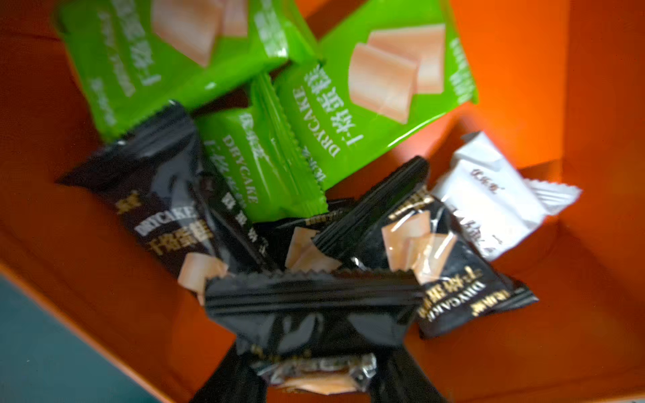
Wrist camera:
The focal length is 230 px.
Report the point-to-point distance between pixel <173, 258> and pixel <376, 205>. Use centimetres.
The distance from pixel <173, 258> to pixel <376, 205> is 8.1 centimetres.

Report the point-to-point distance between pixel <173, 169> and pixel <446, 319>. Use centimetres.
The distance from pixel <173, 169> to pixel <446, 319> is 12.1 centimetres.

Report the point-to-point distance between pixel <480, 32> and pixel <258, 199>. Use centimetres.
The distance from pixel <480, 32> to pixel <258, 199> is 9.9 centimetres.

Is pixel <446, 319> at less than 6.5 centimetres from the camera? Answer yes or no.
No.

So how far away from us is pixel <480, 32> in this picture, in centimetres?
Seen from the camera, pixel <480, 32> lies at a depth of 8.0 centimetres.

Estimate depth: pixel <173, 258>. Use centimetres.
Looking through the camera, pixel <173, 258> is about 8.9 centimetres away.

Report the depth value at pixel <173, 169>. Use centimetres.
Pixel <173, 169> sits 7.4 centimetres from the camera.

